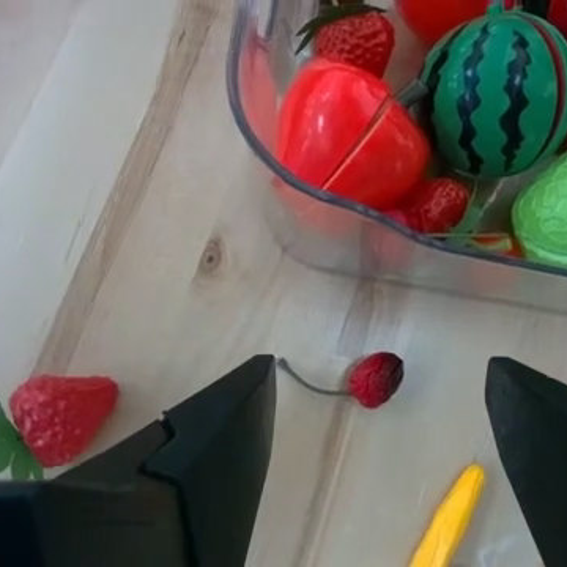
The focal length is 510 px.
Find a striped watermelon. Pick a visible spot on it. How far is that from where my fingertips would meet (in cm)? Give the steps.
Where the fingertips would meet: at (384, 377), depth: about 11.0 cm
Striped watermelon: at (500, 95), depth: about 17.6 cm
Forward = object depth - fingertip depth = 17.6 - 11.0 = 6.6 cm
Right of the fingertips: about 4.6 cm
Down from the fingertips: about -8.6 cm
Straight-line distance = sqrt(forward^2 + right^2 + down^2) = sqrt(6.6^2 + 4.6^2 + (-8.6)^2) = 11.8 cm
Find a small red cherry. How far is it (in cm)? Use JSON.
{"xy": [377, 378], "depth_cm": 19.6}
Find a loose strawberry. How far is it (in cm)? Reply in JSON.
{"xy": [62, 413], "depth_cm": 16.9}
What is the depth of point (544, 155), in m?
0.19
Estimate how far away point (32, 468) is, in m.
0.18
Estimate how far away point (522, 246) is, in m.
0.20
